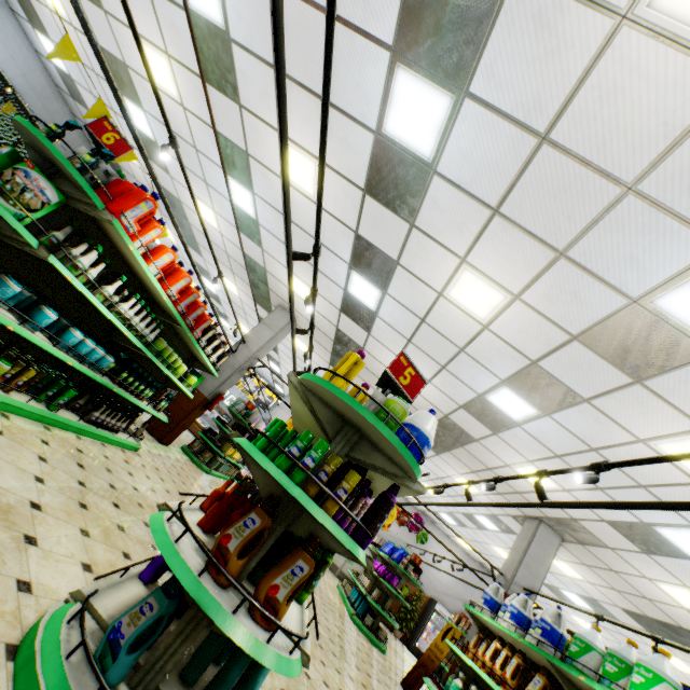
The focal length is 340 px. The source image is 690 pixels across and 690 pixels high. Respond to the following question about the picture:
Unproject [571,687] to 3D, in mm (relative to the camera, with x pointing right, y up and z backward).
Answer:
(2430, -3665, -3693)

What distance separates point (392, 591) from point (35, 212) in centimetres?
1142

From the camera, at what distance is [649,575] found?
733 cm

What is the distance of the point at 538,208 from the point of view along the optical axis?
12.1 ft

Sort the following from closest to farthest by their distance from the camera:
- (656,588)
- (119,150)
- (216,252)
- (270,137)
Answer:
(119,150) < (270,137) < (656,588) < (216,252)

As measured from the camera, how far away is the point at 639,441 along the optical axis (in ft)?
16.3

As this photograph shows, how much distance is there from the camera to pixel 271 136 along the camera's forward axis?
224 inches

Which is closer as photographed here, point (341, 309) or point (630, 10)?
point (630, 10)

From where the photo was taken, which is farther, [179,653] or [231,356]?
[231,356]

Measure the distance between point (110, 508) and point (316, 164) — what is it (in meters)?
5.30

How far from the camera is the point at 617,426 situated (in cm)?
506

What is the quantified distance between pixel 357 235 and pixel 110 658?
5671 millimetres

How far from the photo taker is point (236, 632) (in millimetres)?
1572

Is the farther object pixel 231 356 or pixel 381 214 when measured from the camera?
pixel 231 356

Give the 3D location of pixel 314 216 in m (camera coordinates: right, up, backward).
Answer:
(-0.57, 2.40, -6.43)

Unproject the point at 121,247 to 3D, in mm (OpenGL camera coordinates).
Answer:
(-2376, 1036, -3664)

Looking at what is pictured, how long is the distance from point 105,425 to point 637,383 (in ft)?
23.7

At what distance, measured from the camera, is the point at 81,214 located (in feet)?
11.2

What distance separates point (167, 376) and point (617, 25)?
7316 millimetres

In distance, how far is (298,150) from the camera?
5.50 meters

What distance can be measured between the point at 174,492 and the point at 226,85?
6.86 m

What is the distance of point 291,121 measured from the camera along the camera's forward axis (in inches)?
203

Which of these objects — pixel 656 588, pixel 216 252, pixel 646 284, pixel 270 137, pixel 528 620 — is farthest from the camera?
pixel 216 252
